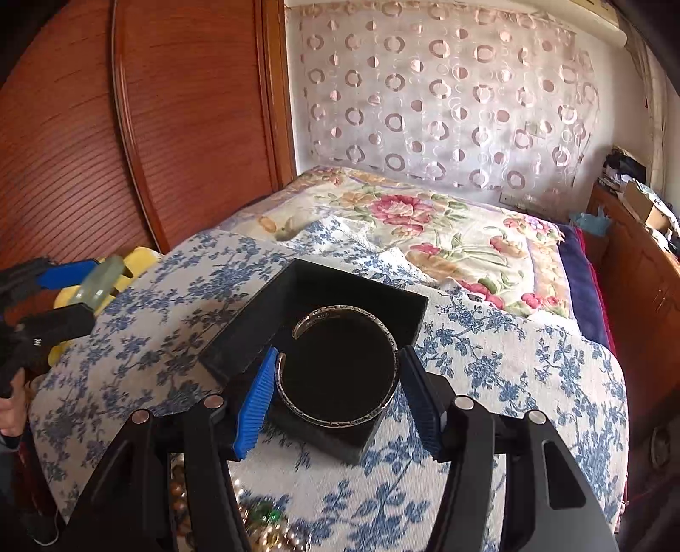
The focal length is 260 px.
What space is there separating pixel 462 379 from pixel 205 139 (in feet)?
3.589

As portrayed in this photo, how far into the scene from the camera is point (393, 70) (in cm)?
134.9

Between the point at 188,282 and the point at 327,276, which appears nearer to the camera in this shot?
the point at 327,276

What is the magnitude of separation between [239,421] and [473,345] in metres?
0.221

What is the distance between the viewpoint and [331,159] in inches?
80.12

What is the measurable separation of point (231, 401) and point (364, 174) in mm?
1399

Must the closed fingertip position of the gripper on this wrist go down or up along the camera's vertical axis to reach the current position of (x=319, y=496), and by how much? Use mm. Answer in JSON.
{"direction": "down", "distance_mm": 107}

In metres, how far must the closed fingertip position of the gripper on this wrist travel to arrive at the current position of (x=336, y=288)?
0.106

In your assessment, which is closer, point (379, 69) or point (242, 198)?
point (242, 198)

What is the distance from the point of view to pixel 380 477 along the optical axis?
5.73 inches

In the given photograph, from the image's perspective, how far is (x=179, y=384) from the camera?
0.202 m

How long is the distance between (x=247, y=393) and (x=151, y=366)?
0.716 feet

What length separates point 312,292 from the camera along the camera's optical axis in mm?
243

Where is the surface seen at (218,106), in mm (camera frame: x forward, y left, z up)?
(787, 485, 726)

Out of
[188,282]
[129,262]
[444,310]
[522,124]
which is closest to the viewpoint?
[444,310]

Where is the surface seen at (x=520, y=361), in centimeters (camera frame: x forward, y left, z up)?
(20.1, -17.6, -7.3)

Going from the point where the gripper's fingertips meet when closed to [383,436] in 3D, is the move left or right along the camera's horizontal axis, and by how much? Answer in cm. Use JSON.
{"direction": "right", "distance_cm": 3.2}

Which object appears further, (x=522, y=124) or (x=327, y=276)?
(x=522, y=124)

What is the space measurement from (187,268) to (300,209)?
0.725 metres

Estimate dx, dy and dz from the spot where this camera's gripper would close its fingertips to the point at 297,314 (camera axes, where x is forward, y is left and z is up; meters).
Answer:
(0.124, 0.042, 0.009)

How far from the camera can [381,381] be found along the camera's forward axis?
0.114m

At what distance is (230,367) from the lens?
0.611 feet

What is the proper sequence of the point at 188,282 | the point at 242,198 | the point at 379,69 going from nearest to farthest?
the point at 188,282
the point at 242,198
the point at 379,69

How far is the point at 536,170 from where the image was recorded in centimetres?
131.8

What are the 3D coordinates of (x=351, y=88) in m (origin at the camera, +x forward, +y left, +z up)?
(1.558, -0.098, 1.499)

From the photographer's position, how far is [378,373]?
0.381ft

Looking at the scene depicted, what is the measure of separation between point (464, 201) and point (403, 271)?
679 mm
